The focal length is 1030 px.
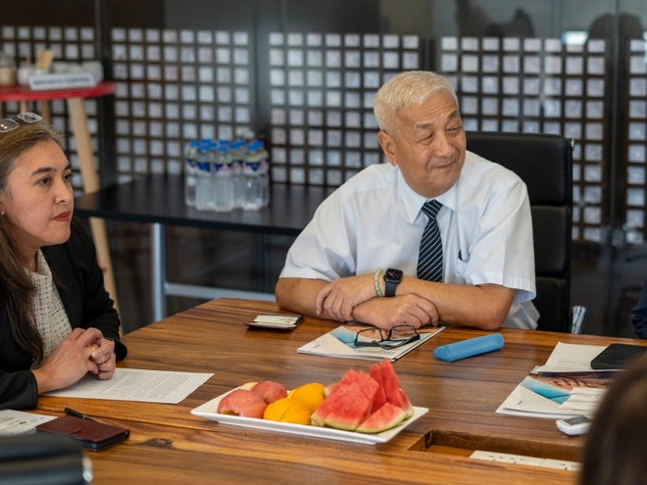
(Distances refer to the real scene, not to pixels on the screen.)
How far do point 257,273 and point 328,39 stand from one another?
1118mm

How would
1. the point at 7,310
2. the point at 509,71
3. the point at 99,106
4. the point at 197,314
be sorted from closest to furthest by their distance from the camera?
1. the point at 7,310
2. the point at 197,314
3. the point at 509,71
4. the point at 99,106

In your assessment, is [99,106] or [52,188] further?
[99,106]

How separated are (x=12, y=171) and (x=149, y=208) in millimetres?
1878

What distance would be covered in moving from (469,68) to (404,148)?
1.71 m

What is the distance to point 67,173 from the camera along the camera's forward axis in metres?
2.26

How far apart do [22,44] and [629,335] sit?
3045 mm

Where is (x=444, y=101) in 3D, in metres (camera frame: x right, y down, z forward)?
(0.30, -0.34, 2.48)

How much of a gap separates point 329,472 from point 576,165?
9.14ft

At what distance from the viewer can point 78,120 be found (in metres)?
4.41

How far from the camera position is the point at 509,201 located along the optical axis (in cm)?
247

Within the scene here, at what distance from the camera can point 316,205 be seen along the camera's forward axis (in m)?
4.11

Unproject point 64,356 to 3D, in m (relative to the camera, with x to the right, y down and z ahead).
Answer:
(-0.48, 0.21, 1.95)

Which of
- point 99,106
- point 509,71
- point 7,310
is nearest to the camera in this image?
point 7,310

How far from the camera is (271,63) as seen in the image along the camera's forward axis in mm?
4427

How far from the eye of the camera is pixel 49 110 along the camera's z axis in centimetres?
492

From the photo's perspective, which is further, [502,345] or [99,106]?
[99,106]

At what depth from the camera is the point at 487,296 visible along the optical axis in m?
2.34

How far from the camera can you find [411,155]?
97.8 inches

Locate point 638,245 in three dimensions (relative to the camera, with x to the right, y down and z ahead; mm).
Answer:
(1254, 13, 4028)

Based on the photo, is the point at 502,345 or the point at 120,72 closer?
the point at 502,345

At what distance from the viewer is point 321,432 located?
1657 mm

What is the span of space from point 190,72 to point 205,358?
2662 mm
